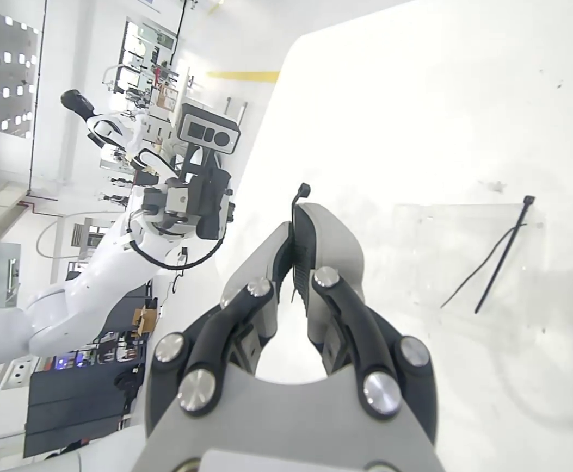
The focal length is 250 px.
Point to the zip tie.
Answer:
(301, 190)

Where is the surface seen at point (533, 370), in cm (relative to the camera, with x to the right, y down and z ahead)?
(16.4, 8.8, 16.3)

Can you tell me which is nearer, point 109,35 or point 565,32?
point 565,32

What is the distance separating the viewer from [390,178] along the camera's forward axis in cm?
26.9

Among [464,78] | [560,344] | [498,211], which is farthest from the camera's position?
[464,78]

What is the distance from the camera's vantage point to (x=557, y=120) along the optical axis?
0.16 m

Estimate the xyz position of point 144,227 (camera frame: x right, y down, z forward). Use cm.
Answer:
(-18.1, -1.2, 31.2)

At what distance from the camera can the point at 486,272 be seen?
0.19m

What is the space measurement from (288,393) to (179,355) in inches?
1.20

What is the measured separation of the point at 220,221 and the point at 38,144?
25.991 feet

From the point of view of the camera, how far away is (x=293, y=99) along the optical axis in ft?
1.56

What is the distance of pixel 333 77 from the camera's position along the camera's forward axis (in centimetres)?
38.3

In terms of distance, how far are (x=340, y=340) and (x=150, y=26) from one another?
25.282 feet

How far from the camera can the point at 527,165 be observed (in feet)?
0.57

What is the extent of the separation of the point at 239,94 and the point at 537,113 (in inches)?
125.65

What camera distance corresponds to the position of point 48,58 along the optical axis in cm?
499.1

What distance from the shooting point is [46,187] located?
5.80m

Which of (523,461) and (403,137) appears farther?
(403,137)

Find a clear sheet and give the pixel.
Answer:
[429, 234]
